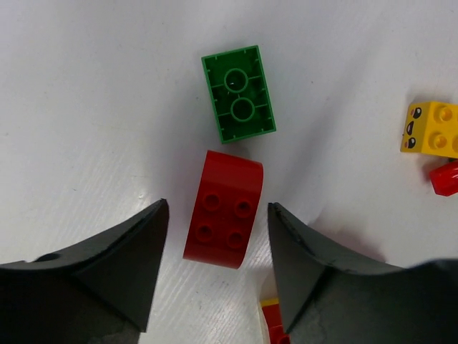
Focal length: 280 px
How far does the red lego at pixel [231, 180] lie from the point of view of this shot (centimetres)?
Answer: 14.2cm.
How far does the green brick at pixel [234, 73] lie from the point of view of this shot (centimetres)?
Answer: 15.3cm.
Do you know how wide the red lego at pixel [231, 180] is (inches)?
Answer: 1.2in.
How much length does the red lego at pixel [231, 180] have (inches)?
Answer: 2.3in.
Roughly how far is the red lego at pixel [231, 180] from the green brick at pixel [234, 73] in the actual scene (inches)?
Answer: 2.3in.
